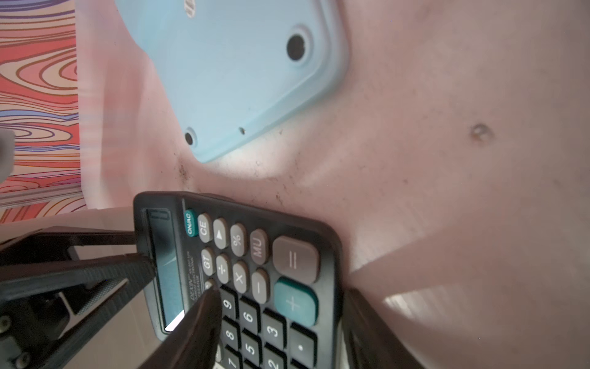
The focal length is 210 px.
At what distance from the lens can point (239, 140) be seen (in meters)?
0.113

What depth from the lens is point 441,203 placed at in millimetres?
69

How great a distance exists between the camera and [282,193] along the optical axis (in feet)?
0.375

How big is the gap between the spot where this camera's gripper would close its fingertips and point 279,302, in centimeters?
1.1

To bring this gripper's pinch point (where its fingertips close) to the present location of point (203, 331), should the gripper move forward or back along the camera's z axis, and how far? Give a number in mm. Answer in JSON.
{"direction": "back", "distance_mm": 20}

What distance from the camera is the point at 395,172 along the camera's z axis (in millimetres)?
76

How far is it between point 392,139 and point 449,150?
0.017 metres

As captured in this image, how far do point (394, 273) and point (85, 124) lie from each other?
639mm

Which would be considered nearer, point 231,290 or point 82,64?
point 231,290

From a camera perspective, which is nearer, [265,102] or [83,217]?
[265,102]

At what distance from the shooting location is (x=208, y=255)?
0.131m

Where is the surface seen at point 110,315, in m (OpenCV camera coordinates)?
(-0.117, 0.082, 0.139)

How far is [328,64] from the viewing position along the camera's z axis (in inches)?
2.86

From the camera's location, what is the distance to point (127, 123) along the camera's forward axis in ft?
0.872

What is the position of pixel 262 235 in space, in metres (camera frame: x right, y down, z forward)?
(-0.011, 0.024, 0.104)

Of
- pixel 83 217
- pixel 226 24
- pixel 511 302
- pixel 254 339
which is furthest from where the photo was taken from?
pixel 83 217

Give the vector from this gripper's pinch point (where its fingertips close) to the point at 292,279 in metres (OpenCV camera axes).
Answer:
(0.003, -0.008, 0.004)

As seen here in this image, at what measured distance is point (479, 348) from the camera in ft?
0.229

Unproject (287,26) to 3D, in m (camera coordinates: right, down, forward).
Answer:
(0.001, -0.053, 0.075)

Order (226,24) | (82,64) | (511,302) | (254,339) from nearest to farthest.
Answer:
(511,302)
(226,24)
(254,339)
(82,64)

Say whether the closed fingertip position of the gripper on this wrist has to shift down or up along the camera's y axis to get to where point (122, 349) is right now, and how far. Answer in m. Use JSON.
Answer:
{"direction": "down", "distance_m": 0.111}

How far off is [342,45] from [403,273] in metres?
0.083

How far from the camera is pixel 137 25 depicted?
123 millimetres

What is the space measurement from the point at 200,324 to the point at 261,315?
0.052 meters

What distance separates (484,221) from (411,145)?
3.0cm

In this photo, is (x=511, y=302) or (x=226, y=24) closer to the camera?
(x=511, y=302)
